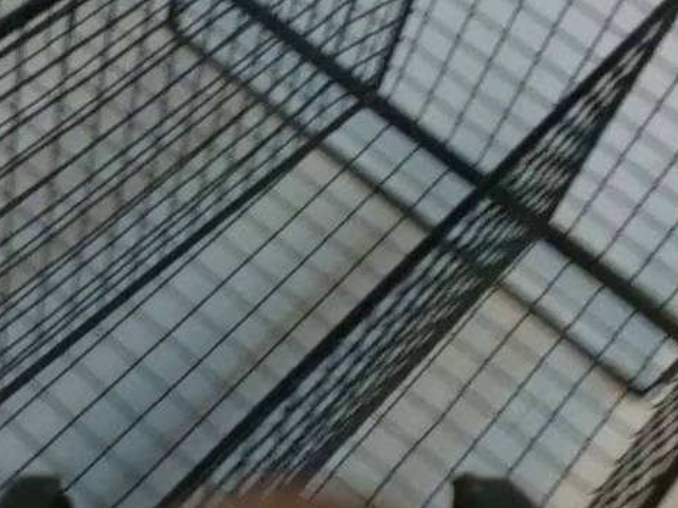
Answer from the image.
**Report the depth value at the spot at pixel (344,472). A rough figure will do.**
43 cm.

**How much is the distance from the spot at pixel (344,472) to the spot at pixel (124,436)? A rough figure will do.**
7 cm.

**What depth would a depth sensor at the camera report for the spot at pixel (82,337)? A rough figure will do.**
42 cm.

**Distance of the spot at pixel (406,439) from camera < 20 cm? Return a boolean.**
False

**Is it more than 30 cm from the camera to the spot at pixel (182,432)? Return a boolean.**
True

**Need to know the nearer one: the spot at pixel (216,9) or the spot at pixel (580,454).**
The spot at pixel (580,454).

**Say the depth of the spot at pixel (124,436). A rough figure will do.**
41 cm.

